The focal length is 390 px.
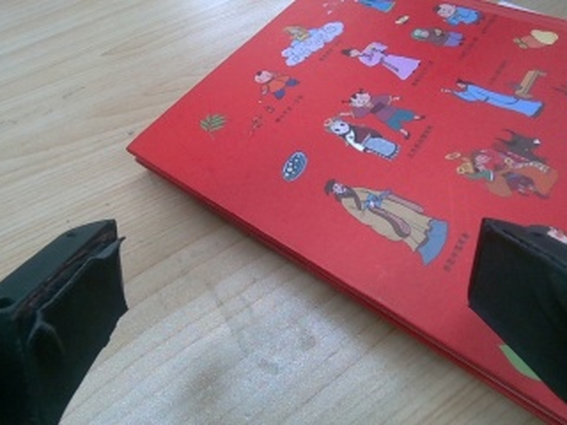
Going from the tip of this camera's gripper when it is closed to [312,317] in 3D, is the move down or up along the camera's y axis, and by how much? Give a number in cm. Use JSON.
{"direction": "down", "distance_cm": 3.2}

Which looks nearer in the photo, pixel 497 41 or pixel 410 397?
pixel 410 397

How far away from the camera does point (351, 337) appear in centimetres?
14.0

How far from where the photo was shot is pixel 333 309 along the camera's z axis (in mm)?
146

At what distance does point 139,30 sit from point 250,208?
0.185 meters

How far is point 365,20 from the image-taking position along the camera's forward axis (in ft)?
0.678

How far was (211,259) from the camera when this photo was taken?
158 mm

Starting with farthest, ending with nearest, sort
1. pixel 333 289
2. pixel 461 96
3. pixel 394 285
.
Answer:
1. pixel 461 96
2. pixel 333 289
3. pixel 394 285

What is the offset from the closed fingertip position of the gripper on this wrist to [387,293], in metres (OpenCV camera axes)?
(0.030, 0.017, 0.004)

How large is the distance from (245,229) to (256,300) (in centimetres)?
3.1

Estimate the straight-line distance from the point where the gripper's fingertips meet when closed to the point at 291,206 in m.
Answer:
0.032

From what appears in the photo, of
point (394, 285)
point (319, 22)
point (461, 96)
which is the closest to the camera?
point (394, 285)

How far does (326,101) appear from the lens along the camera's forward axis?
17.6 cm

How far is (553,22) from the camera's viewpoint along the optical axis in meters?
0.195

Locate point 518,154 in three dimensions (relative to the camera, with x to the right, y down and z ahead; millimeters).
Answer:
(87, -21, 149)

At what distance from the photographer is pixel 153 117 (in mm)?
206

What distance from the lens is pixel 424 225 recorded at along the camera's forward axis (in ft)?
0.437

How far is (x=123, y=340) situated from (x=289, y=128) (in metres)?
0.110

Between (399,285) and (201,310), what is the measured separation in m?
0.074

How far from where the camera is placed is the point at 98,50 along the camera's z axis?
0.802 feet

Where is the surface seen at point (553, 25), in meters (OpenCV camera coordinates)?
(0.129, -0.090, 0.194)

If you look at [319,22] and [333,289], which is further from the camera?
[319,22]

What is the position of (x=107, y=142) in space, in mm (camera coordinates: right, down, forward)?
(-94, -37, 197)

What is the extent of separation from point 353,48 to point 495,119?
0.074 meters

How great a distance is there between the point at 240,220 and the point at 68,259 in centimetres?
8.0

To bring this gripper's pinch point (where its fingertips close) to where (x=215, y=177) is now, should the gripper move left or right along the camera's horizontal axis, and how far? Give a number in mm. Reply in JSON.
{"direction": "left", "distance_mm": 29}

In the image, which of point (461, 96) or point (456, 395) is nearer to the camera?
point (456, 395)
